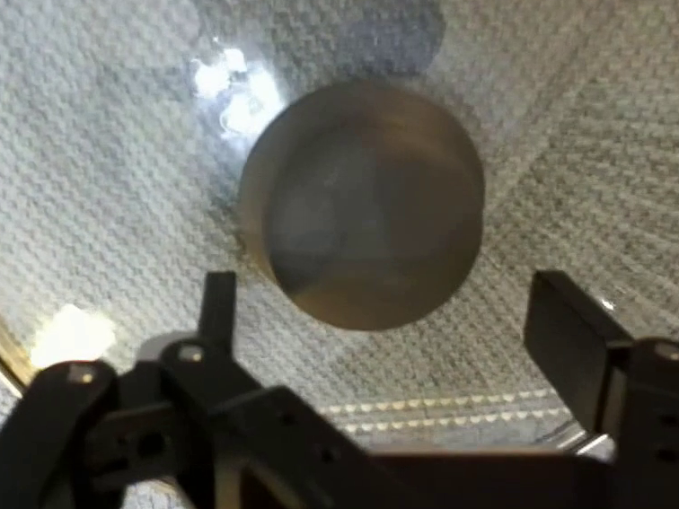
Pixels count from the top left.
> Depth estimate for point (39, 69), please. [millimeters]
188
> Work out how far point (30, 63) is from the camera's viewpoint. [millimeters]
187
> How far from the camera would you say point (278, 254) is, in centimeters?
16.8
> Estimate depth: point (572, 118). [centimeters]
21.3
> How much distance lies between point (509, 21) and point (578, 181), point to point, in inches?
2.2
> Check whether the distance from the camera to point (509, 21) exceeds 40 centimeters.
No.
